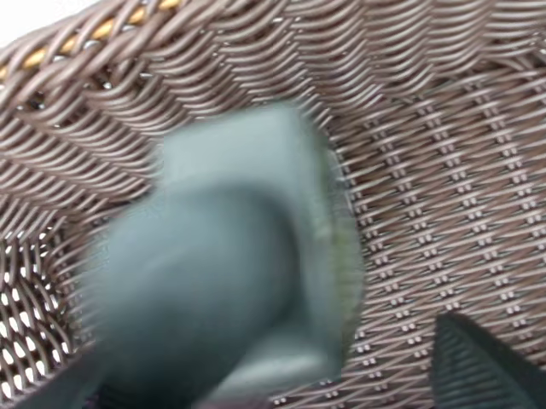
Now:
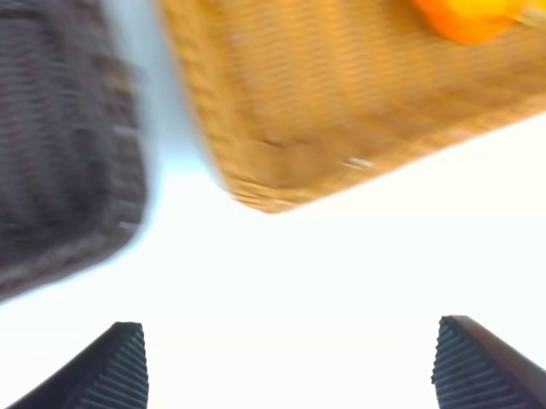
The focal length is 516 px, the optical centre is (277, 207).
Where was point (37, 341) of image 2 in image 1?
out of view
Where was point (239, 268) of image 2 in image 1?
out of view
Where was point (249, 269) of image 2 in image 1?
out of view
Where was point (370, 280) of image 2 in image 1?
out of view
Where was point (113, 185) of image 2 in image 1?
out of view
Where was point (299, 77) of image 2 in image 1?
out of view
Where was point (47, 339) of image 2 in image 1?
out of view
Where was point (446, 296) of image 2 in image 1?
out of view
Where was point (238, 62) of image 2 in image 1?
out of view
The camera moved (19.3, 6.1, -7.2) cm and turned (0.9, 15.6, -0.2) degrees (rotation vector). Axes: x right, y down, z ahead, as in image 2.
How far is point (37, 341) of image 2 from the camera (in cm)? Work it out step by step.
Match in image 1: out of view, so can't triangulate
Depth by eye ≈ 30.4 cm
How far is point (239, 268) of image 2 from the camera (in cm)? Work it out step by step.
Match in image 1: out of view, so can't triangulate
Depth by eye ≈ 32.8 cm
